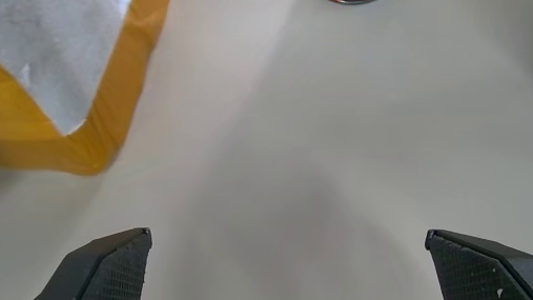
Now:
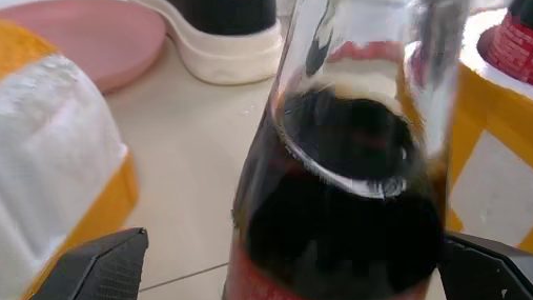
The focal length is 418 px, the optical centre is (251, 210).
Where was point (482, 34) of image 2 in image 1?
out of view
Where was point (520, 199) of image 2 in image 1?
out of view
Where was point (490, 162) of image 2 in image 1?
out of view
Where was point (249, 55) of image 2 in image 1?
out of view
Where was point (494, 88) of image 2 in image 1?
out of view
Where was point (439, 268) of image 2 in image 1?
on the gripper
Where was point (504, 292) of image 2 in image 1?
on the gripper
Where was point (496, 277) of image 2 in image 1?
on the gripper
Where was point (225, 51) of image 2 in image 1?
out of view
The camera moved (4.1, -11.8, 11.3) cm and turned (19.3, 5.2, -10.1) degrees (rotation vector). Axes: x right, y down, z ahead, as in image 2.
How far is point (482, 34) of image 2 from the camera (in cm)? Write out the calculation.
Same point in image 1: out of view, so can't triangulate
Estimated depth ≈ 17.5 cm
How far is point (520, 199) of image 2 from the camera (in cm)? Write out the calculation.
Same point in image 1: out of view, so can't triangulate
Estimated depth ≈ 15.7 cm
